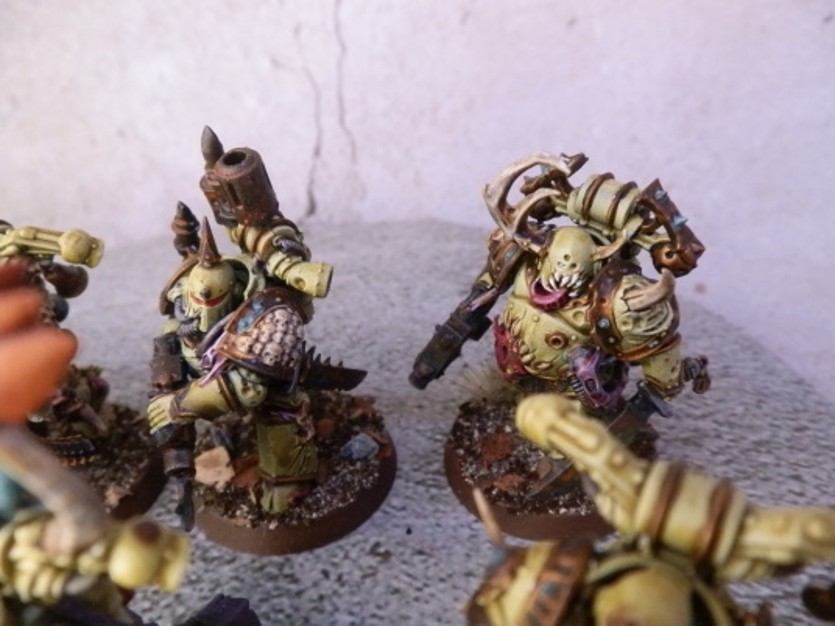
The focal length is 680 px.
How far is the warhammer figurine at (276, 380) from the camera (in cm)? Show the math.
Opposite edges: (204, 127), (345, 536)
Real size ≈ 4.7 cm
Size in pixels = √((345 − 204)² + (536 − 127)²) = 433 px
Distance from the camera = focal length × real size ÷ size in pixels = 680 × 4.7 ÷ 433 = 7.4 cm
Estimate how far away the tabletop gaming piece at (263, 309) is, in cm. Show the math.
Opposite edges: (205, 127), (346, 536)
Real size ≈ 4.7 cm
Size in pixels = √((346 − 205)² + (536 − 127)²) = 433 px
Distance from the camera = focal length × real size ÷ size in pixels = 680 × 4.7 ÷ 433 = 7.4 cm
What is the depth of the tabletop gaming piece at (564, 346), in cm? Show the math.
Opposite edges: (559, 155), (559, 538)
Real size ≈ 4.1 cm
Size in pixels = 538 − 155 = 383 px
Distance from the camera = focal length × real size ÷ size in pixels = 680 × 4.1 ÷ 383 = 7.3 cm
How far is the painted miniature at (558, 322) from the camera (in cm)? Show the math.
Opposite edges: (553, 155), (553, 539)
Real size ≈ 4.1 cm
Size in pixels = 539 − 155 = 384 px
Distance from the camera = focal length × real size ÷ size in pixels = 680 × 4.1 ÷ 384 = 7.3 cm
